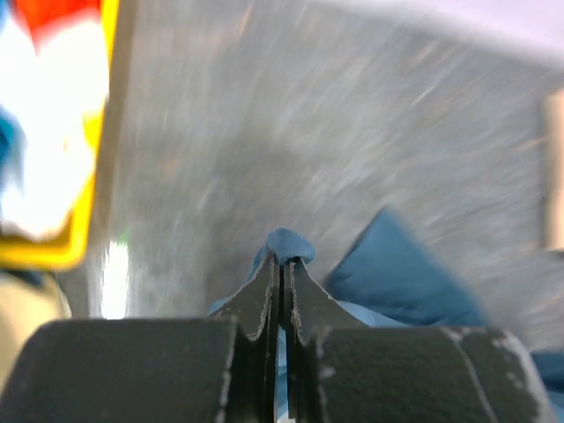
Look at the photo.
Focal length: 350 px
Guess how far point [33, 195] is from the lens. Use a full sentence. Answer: The range from the camera to point [33, 195] is 30.8 centimetres.
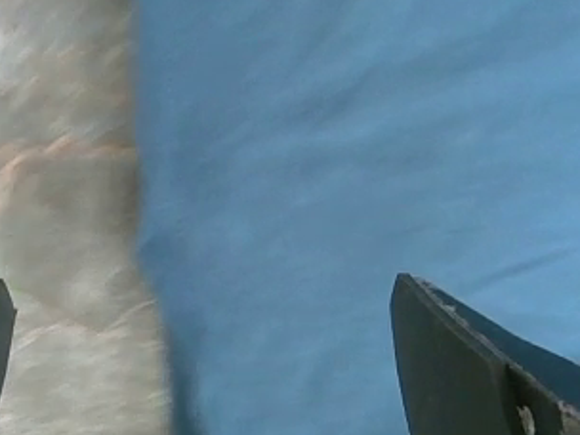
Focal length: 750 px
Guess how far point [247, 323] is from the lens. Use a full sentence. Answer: The range from the camera to point [247, 323] is 23.7 centimetres.
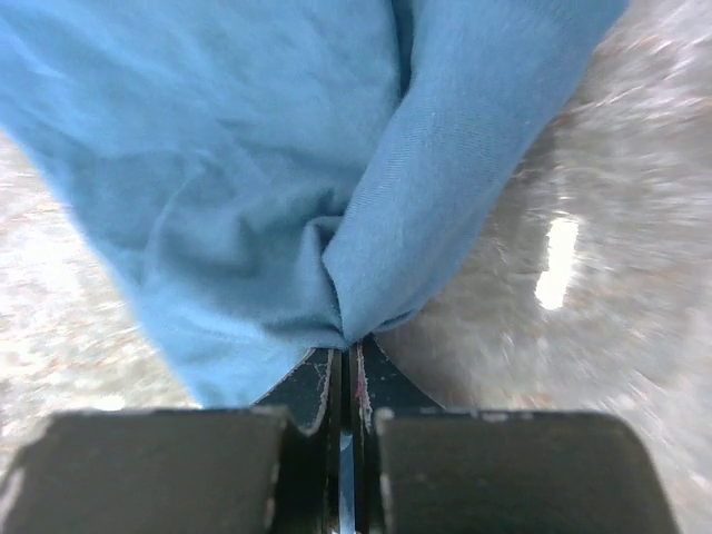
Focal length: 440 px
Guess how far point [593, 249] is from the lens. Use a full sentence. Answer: The range from the camera to point [593, 249] is 14.7 centimetres.
